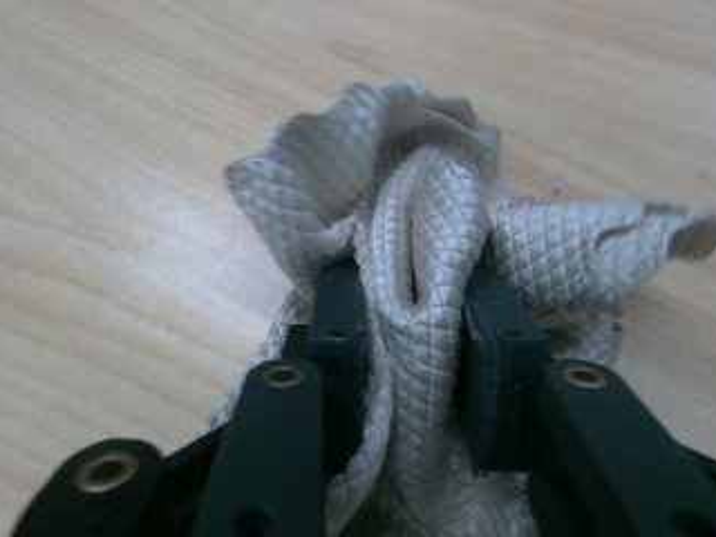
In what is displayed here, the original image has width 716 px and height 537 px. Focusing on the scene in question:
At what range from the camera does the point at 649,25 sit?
14.9cm

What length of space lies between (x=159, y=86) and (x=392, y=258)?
0.370 feet

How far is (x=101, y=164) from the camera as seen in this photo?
146 millimetres

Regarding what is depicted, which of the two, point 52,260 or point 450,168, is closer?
point 450,168

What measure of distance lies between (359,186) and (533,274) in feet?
0.122

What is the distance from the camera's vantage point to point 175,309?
12.4 centimetres

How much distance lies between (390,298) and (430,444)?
0.025 metres

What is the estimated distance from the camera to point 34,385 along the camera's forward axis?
0.392ft

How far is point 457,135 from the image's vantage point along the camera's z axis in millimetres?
99

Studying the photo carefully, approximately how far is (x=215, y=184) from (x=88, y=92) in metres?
0.062

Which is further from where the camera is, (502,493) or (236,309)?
(236,309)

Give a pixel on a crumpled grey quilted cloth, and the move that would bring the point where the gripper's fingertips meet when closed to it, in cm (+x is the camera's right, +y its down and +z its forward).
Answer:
[426, 191], offset (0.4, -2.1, -1.8)

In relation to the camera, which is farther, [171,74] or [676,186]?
[171,74]

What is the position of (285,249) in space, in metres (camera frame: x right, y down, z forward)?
(-0.014, -0.004, 0.092)

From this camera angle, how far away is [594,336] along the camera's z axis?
0.296 feet

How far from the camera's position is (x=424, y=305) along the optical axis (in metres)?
0.083

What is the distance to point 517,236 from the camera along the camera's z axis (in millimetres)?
93

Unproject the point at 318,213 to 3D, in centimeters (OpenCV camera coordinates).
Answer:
(-0.7, -1.0, 9.2)
